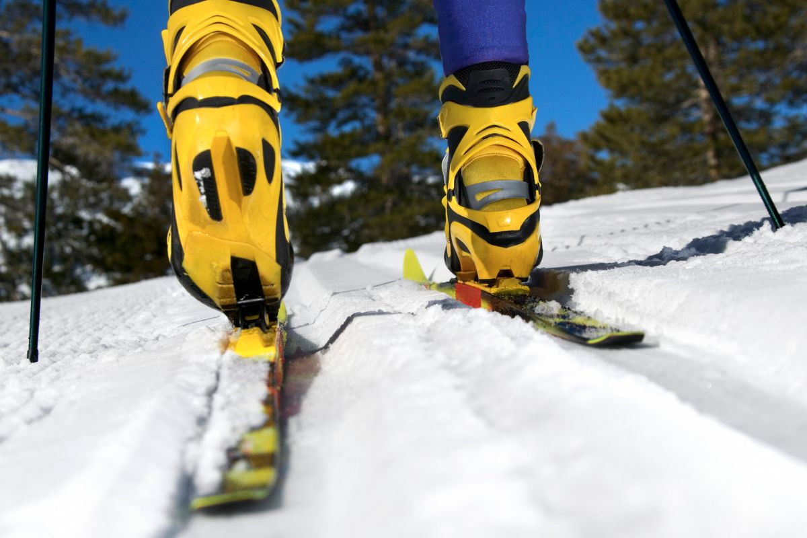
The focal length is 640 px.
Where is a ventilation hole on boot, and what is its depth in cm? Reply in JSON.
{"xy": [207, 185], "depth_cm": 53.3}
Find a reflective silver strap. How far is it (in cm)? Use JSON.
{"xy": [222, 67], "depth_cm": 55.7}
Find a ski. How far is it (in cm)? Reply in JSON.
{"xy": [526, 308], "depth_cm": 66.5}
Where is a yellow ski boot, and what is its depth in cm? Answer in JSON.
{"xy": [491, 175], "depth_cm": 74.8}
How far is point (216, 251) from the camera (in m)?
0.552
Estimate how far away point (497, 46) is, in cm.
77.6
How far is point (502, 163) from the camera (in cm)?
74.7
